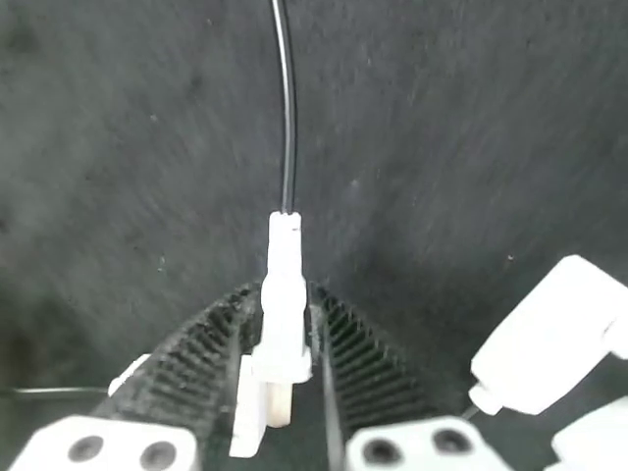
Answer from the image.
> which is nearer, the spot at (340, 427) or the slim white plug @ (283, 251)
The spot at (340, 427)
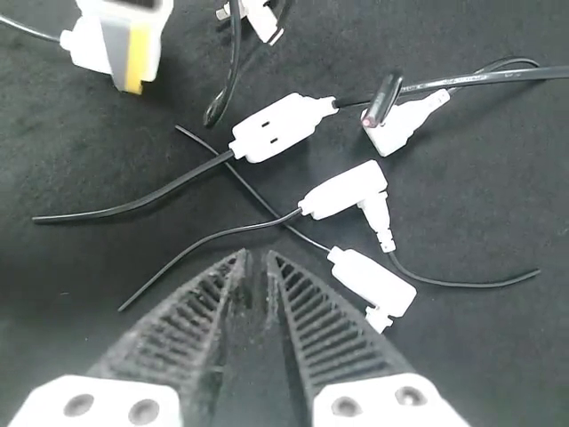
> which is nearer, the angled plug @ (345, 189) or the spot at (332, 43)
The angled plug @ (345, 189)
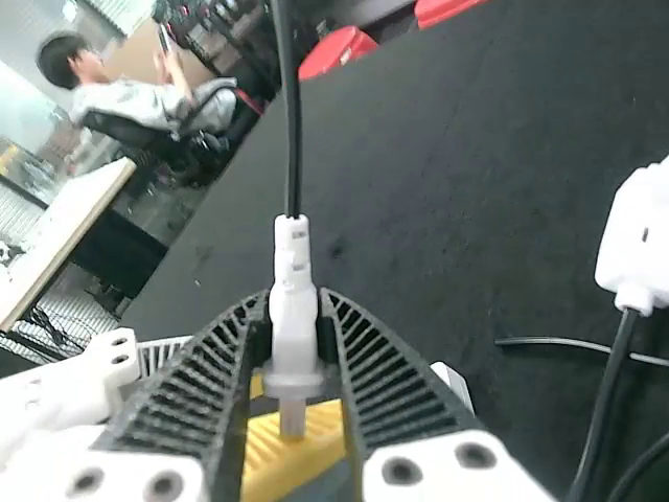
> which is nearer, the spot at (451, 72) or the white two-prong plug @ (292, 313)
The white two-prong plug @ (292, 313)
